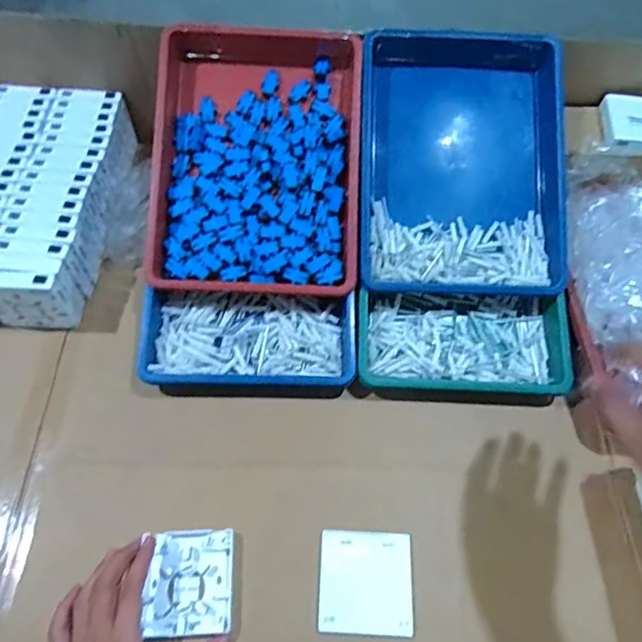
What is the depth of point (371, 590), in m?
0.49
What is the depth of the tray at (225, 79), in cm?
60.4
